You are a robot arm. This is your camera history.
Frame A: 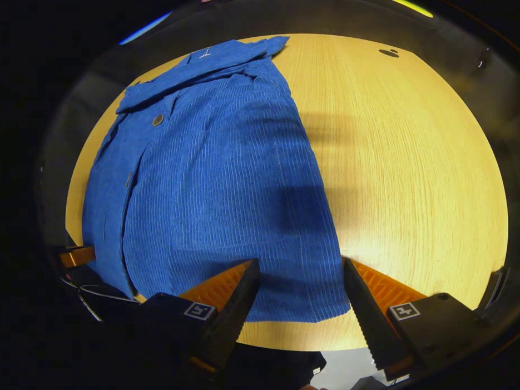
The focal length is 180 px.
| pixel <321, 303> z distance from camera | 11 cm |
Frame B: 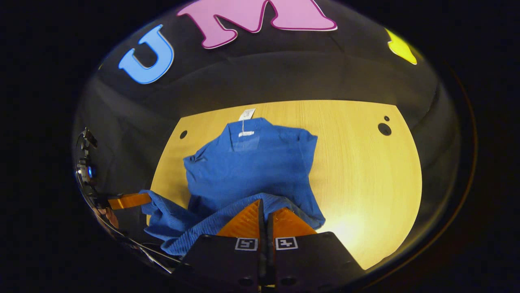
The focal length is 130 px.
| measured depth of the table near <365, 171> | 26 cm |
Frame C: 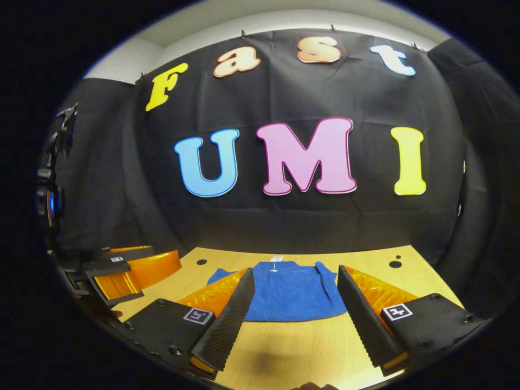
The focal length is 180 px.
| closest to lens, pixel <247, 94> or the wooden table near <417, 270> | the wooden table near <417, 270> |
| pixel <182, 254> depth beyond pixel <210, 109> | 28 cm |
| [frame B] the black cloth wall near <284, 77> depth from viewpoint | 36 cm |
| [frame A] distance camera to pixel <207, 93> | 21 cm |
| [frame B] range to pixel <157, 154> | 93 cm |
